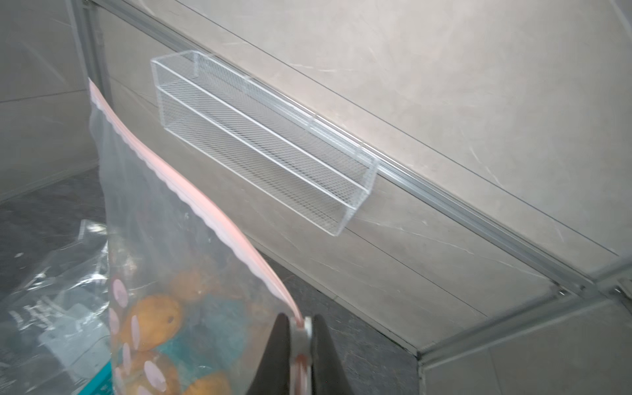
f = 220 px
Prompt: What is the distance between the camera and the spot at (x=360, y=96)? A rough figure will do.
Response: Roughly 40 cm from the viewpoint.

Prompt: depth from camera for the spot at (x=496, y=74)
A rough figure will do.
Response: Looks like 31 cm.

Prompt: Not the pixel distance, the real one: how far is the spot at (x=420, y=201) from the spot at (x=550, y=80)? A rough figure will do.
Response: They're about 24 cm apart.

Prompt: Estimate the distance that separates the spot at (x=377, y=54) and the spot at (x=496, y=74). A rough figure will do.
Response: Just about 17 cm.

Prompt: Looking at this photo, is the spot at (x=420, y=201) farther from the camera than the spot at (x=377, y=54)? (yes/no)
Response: Yes.

